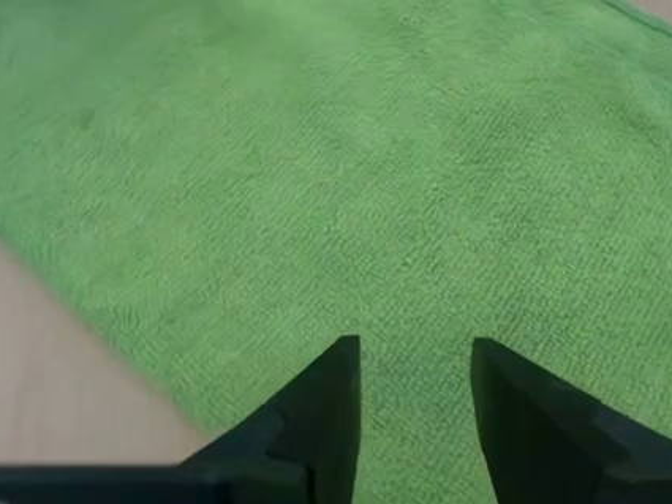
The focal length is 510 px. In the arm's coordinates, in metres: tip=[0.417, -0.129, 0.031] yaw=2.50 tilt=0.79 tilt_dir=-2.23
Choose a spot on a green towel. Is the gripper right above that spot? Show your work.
Green towel: at (275, 174)
Spot straight below the gripper: (407, 409)
Offset right in the image ~ -0.042 m
Offset up in the image ~ 0.078 m
Image right, in the arm's axes = (cos(yaw), sin(yaw)) = (cos(2.50), sin(2.50)) = (-0.801, 0.598)
Image up, in the arm's axes = (-sin(yaw), cos(yaw)) = (-0.598, -0.801)
Move = offset right * image right + offset up * image up = -0.042 * (-0.801, 0.598) + 0.078 * (-0.598, -0.801) = (-0.013, -0.088) m
Goal = tip + move = (0.417, -0.129) + (-0.013, -0.088) = (0.404, -0.217) m
Length of the move = sqrt((-0.013)**2 + (-0.088)**2) = 0.089 m
Lined up (within 0.02 m)? 0.089 >= 0.02, so no
